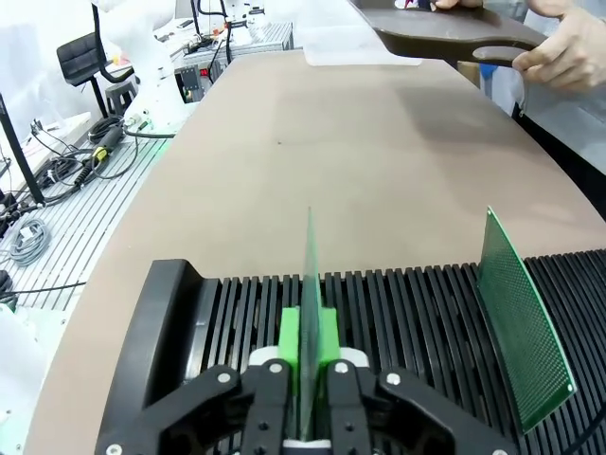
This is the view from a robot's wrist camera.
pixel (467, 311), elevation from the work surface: 2.2 centimetres
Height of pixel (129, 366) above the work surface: 4.9 centimetres
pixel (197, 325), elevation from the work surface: 2.3 centimetres
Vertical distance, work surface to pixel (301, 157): 0.0 centimetres
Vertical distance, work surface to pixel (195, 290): 2.8 centimetres
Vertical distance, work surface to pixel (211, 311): 2.3 centimetres
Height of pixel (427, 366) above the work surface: 2.2 centimetres
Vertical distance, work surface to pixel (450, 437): 13.0 centimetres
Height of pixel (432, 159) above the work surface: 0.0 centimetres
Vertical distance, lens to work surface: 22.0 centimetres
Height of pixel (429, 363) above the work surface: 2.4 centimetres
